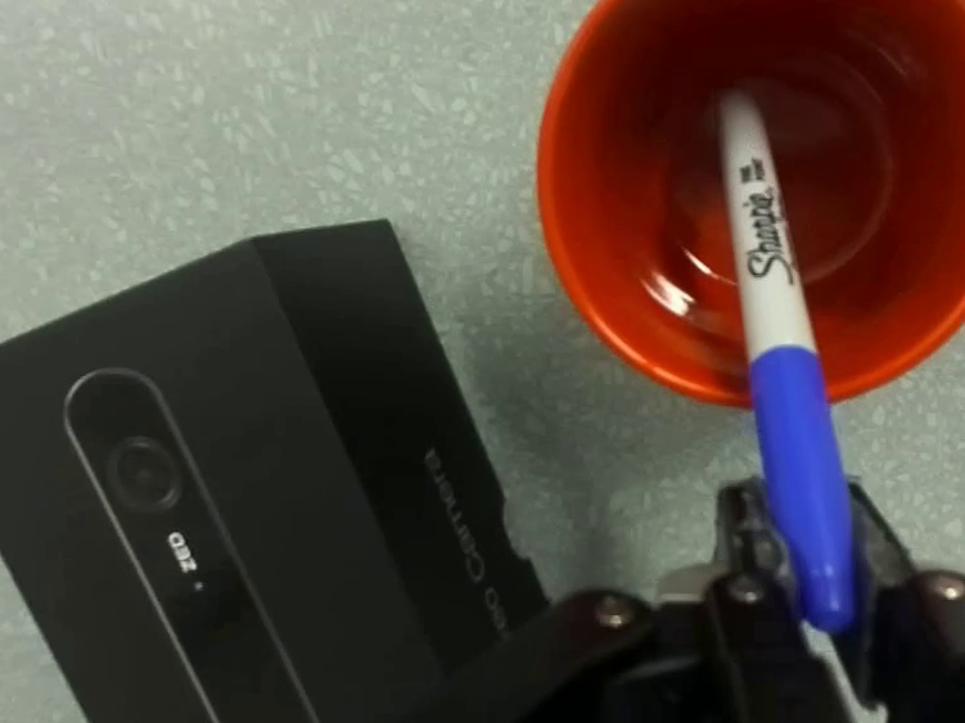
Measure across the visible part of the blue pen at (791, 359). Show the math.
Real size ≈ 1.2 cm
Edge pixels: (749, 367), (818, 355)
Size in pixels = √((818 - 749)² + (367 - 355)²) = 70 px
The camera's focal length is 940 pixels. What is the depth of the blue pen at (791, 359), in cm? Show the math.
Depth = focal length × real size / size in pixels = 940 × 1.2 / 70 = 16.1 cm
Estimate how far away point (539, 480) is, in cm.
28.7
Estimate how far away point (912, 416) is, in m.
0.262
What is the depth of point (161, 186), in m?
0.283
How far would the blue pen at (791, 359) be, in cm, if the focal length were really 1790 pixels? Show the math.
Depth = focal length × real size / size in pixels = 1790 × 1.2 / 70 = 30.7 cm
